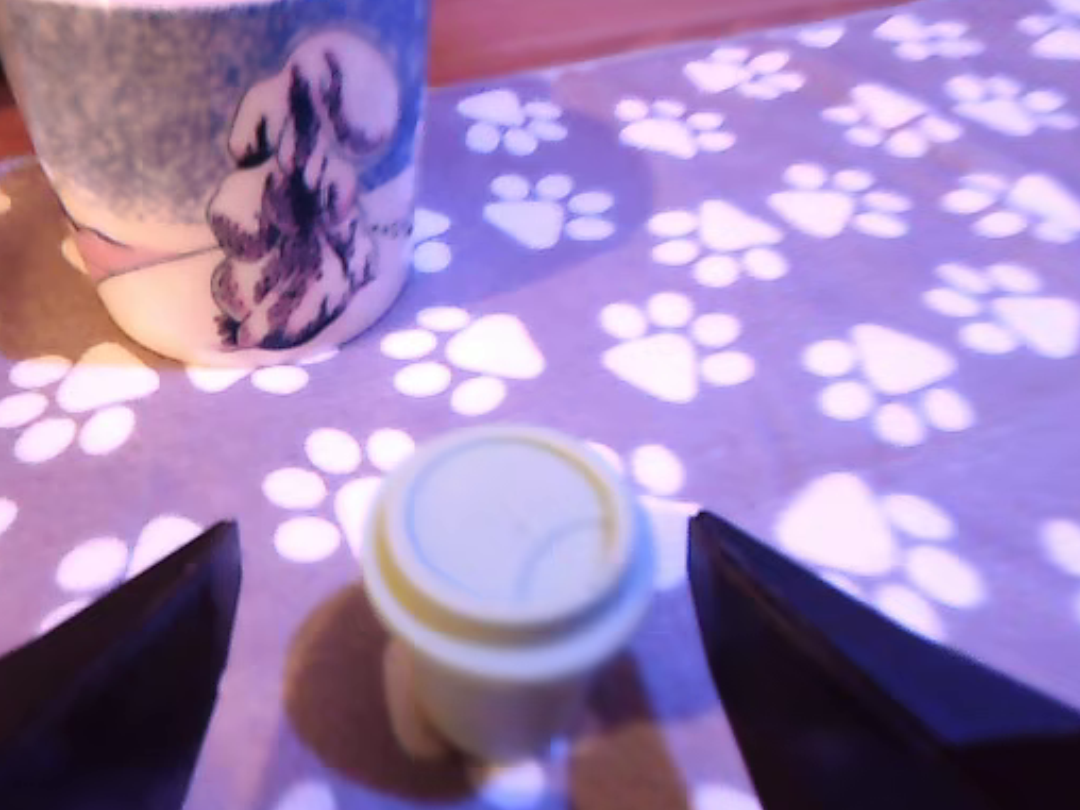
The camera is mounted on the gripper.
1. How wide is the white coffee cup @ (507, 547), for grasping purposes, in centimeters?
3.3 cm
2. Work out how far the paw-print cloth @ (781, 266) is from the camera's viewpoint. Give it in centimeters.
22.0 cm
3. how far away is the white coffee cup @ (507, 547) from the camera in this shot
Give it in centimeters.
11.2 cm
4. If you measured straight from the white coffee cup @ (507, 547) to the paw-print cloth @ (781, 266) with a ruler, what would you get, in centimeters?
13.5 cm
